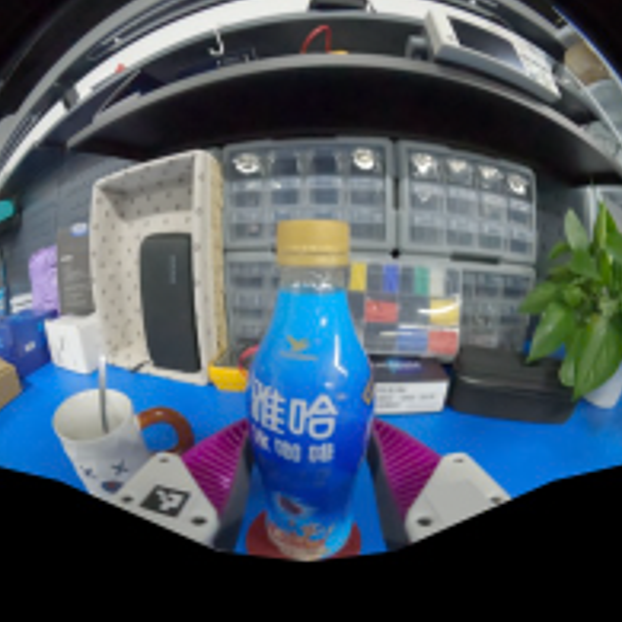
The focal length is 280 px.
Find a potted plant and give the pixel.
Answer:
[598, 298]

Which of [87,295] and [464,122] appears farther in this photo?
[87,295]

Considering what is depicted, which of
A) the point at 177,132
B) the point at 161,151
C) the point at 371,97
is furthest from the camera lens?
the point at 161,151

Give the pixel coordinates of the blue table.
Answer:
(540, 448)

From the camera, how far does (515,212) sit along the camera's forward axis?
0.362 m

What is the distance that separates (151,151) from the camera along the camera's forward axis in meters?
0.493

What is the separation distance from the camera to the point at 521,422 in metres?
0.270

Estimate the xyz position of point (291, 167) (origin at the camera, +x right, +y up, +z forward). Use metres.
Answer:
(-0.030, 0.226, 0.399)

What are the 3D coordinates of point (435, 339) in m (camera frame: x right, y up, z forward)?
(0.178, -0.041, 0.370)

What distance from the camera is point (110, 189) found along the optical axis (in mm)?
373

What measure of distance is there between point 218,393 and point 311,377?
328 millimetres

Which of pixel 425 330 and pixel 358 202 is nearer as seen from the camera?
pixel 425 330

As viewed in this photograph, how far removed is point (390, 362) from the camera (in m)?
0.375

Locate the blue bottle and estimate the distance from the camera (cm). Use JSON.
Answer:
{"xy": [307, 400], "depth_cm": 9.1}

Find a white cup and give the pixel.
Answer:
[97,432]

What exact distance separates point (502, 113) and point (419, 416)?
46.2cm

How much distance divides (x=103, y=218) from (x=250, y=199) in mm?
284

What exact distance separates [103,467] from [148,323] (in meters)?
0.300

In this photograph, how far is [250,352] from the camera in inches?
15.65

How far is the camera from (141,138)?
399 mm

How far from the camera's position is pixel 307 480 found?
0.099 m
